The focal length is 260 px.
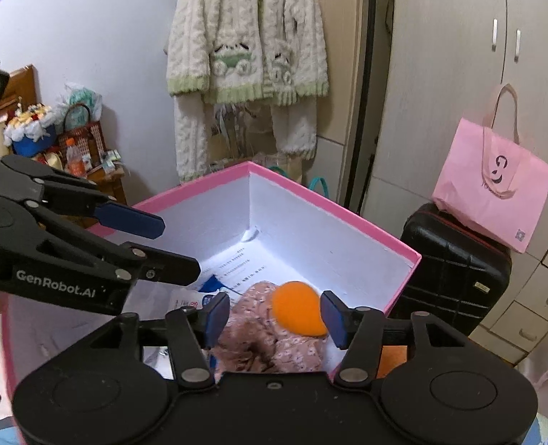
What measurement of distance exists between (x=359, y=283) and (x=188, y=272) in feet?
0.52

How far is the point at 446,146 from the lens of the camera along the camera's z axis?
26.21 inches

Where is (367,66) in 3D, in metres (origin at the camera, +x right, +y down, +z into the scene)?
(0.222, -0.375, 0.535)

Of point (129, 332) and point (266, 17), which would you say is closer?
point (129, 332)

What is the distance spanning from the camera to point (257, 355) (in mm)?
181

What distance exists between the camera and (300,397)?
0.156 ft

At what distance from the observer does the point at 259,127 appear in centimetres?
123.5

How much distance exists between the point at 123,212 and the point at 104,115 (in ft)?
3.98

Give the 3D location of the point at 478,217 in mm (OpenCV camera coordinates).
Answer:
(531, -21, 548)

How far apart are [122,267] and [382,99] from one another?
97.7 centimetres

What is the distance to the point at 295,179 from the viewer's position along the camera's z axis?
1087 millimetres

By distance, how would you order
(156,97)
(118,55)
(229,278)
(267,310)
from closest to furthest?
(267,310) < (229,278) < (118,55) < (156,97)

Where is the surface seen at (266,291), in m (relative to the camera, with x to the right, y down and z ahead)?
(-0.007, 0.060, 0.227)

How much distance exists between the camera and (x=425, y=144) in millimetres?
712

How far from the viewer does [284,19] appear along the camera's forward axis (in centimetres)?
72.0

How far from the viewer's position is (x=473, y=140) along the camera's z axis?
547 millimetres

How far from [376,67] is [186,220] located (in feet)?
3.10

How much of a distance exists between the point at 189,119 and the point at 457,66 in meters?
0.83

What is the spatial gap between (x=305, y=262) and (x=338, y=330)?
18.3 centimetres

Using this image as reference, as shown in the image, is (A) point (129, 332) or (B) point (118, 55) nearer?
(A) point (129, 332)

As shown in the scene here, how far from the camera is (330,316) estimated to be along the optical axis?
0.374 feet

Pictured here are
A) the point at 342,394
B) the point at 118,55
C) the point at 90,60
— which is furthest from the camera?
the point at 118,55

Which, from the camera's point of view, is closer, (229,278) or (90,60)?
(229,278)
